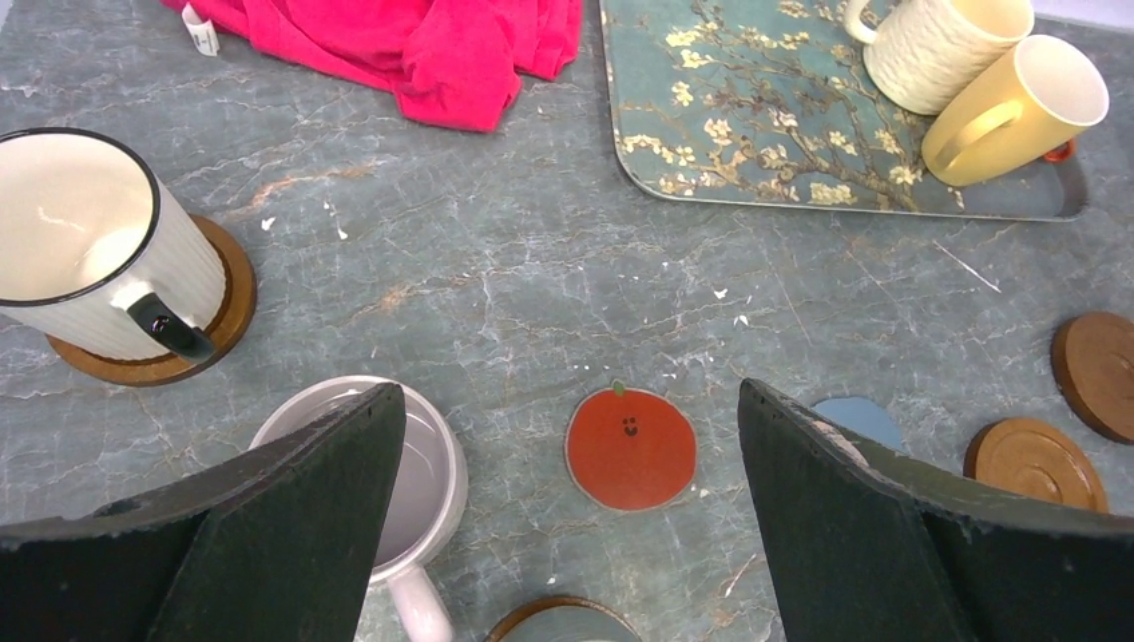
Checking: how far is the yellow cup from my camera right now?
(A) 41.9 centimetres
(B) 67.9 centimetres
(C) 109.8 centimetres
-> (A) 41.9 centimetres
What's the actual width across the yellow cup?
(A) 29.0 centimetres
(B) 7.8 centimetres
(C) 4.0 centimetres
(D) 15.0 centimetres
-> (B) 7.8 centimetres
